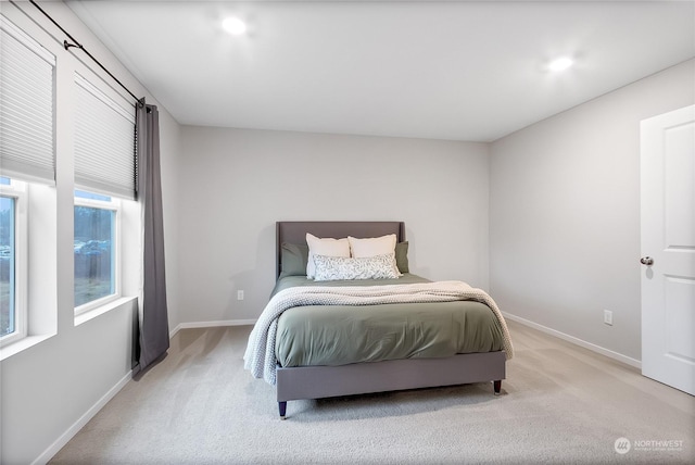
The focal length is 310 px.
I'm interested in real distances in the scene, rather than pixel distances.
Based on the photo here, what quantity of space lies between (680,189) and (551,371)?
163cm

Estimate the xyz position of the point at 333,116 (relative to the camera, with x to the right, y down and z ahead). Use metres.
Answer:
(-0.15, -1.27, 3.38)

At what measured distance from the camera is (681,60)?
227 centimetres

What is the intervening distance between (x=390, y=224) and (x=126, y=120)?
289cm

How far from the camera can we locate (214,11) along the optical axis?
1760 mm

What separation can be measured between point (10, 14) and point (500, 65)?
2833 millimetres

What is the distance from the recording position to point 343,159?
4.01 m

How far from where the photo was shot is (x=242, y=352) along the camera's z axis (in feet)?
9.57

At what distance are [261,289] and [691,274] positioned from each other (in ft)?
12.6

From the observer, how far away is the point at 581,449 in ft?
5.26

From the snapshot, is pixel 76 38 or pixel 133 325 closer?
pixel 76 38

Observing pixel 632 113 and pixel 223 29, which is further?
pixel 632 113

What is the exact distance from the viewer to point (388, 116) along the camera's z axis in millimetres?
3385

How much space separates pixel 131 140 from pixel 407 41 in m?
2.23

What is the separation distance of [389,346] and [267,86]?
90.5 inches

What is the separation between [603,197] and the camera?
9.40 feet

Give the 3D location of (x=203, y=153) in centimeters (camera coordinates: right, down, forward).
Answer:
(-173, -95, 371)

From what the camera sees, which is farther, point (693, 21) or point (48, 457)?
point (693, 21)

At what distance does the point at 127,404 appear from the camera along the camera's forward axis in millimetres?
2014

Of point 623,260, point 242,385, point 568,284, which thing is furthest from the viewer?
point 568,284

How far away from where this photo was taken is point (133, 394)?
7.01ft

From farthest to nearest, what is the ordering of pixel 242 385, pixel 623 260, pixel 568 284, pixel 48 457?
pixel 568 284 > pixel 623 260 > pixel 242 385 > pixel 48 457

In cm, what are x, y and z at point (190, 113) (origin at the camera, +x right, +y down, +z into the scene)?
(-168, -127, 330)
